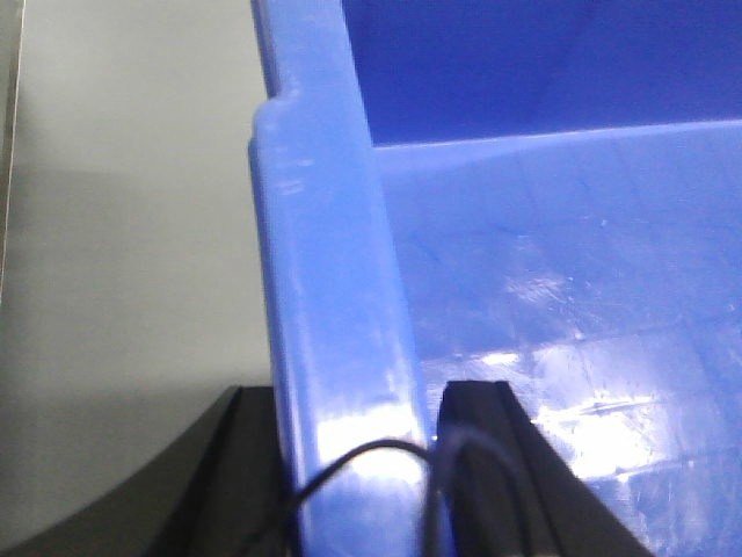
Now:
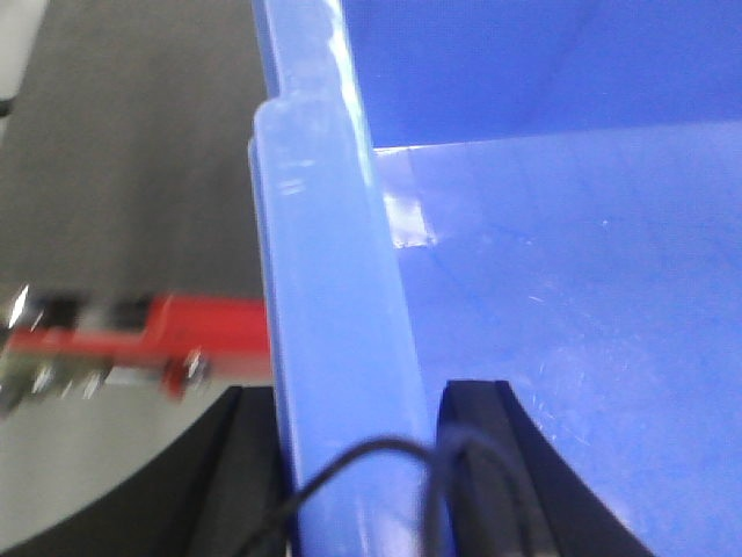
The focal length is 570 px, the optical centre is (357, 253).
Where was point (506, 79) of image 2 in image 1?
[506, 77]
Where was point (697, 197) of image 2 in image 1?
[697, 196]
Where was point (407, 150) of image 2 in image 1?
[406, 149]
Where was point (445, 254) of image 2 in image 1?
[445, 253]
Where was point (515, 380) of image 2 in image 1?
[514, 378]
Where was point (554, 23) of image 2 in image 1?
[555, 22]
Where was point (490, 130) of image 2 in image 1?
[491, 128]
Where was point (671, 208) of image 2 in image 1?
[671, 206]
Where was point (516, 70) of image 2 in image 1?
[516, 68]
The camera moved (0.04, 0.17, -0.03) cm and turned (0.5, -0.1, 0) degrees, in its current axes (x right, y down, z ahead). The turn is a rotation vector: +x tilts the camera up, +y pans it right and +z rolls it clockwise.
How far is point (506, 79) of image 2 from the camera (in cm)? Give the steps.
In image 1: (506, 77)
Lens distortion: small
Without the rotation = (506, 77) rotated by (-0.5, 0.1, 0) degrees = (507, 82)
Disparity in y = 82 - 79 = 3 px, too small to triangulate
Estimated depth ~ 27.8 cm
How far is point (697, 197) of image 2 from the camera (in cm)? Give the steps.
In image 1: (697, 196)
Lens distortion: small
Without the rotation = (697, 196) rotated by (-0.5, 0.1, 0) degrees = (698, 201)
Disparity in y = 201 - 197 = 4 px, too small to triangulate
Estimated depth ~ 33.1 cm
